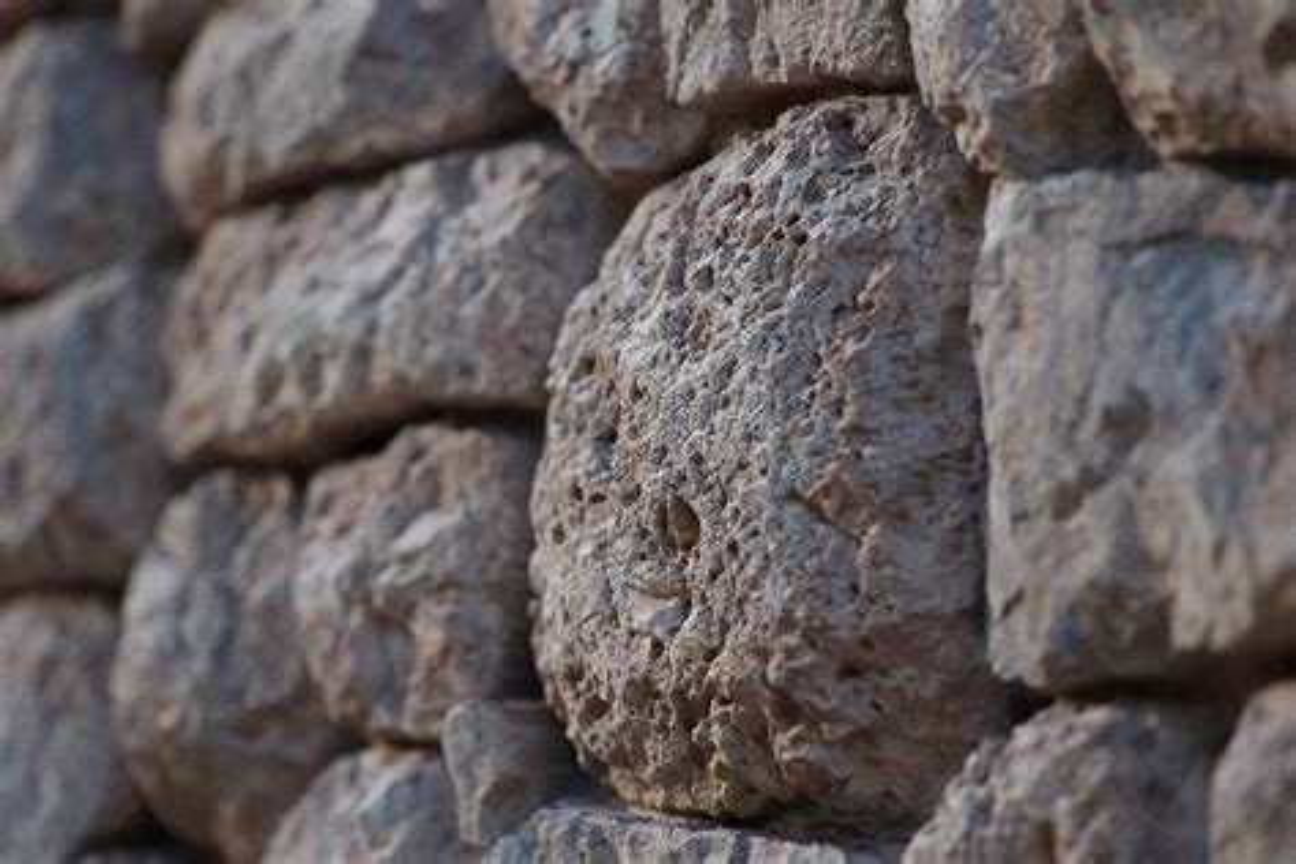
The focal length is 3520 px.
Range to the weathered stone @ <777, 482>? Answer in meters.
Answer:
Approximately 1.70 meters.
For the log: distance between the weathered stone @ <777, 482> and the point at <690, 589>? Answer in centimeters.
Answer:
Somewhere around 10 centimeters.
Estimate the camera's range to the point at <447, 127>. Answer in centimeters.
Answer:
Depth: 213 centimeters.
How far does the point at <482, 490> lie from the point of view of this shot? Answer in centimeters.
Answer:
About 203 centimeters.
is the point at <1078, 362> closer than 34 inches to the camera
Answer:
no
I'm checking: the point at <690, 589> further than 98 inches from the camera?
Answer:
no
